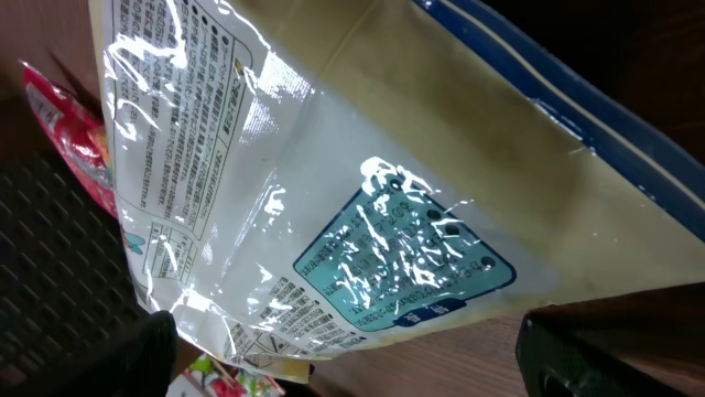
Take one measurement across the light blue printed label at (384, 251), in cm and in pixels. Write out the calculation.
Real size ≈ 3.5 cm
Endpoints: (340, 211), (449, 311)
Size in pixels = √((449 − 340)² + (311 − 211)²) = 148 px
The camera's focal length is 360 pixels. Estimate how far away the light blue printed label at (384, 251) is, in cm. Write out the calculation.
Distance from the camera = focal length × real size / size in pixels = 360 × 3.5 / 148 = 8.5 cm
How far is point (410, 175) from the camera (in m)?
0.065
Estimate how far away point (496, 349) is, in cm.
11.3
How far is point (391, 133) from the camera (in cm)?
6.1
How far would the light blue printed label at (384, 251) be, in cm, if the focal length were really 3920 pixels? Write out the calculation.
Distance from the camera = focal length × real size / size in pixels = 3920 × 3.5 / 148 = 92.7 cm
